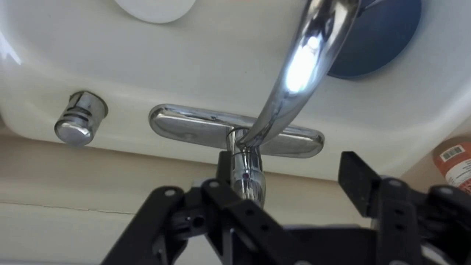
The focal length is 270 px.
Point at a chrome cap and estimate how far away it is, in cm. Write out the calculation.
Location: (81, 117)
Edge pixels: (67, 143), (94, 94)
Span in pixels = √((94 − 67)² + (143 − 94)²) = 56 px
Physical span ≈ 6.6 cm
Distance from the camera = focal length × physical span ÷ span in pixels = 270 × 6.6 ÷ 56 = 31.8 cm
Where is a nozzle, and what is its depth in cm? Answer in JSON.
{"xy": [300, 75], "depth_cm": 16.2}
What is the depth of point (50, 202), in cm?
35.4
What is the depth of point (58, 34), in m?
0.33
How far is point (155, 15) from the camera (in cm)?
41.0
